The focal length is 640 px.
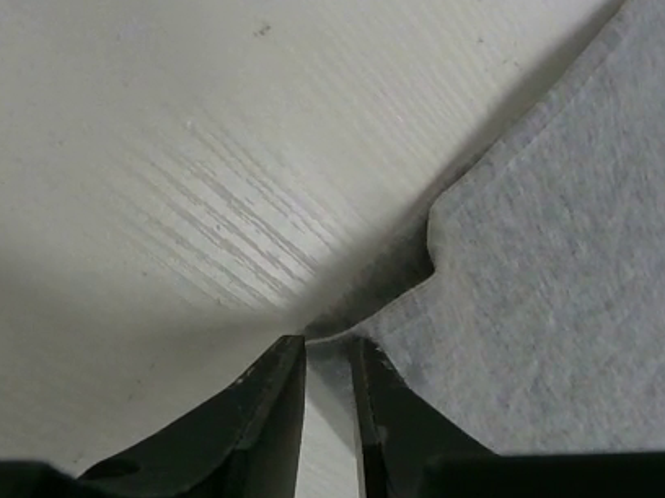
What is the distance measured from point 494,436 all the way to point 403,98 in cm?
10.8

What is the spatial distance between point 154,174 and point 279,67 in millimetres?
40

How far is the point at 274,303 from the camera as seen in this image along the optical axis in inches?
6.27

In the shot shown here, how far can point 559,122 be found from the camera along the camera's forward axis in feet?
0.65

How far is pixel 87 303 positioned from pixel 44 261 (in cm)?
1.2

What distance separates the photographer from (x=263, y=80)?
153 millimetres

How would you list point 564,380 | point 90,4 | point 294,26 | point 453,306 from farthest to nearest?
point 564,380, point 453,306, point 294,26, point 90,4

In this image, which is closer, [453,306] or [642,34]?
[453,306]

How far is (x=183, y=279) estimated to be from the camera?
0.485 feet

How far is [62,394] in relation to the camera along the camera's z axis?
0.451 feet

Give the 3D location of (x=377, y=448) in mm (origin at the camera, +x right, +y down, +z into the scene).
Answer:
(6, 26, 81)

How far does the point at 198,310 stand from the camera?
0.15 meters

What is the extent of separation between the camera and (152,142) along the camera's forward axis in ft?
0.47

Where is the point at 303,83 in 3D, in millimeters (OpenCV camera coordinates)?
(-7, -40, 158)

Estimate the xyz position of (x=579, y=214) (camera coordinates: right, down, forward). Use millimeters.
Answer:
(80, -11, 205)

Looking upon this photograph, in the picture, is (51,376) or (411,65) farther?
(411,65)

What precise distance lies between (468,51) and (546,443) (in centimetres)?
12.9

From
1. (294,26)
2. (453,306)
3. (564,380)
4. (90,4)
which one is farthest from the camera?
(564,380)

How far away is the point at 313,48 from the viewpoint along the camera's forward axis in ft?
0.52

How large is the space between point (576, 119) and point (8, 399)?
0.17m

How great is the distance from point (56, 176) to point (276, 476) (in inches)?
3.09

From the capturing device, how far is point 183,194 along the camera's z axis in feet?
0.48

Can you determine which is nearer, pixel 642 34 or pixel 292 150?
pixel 292 150
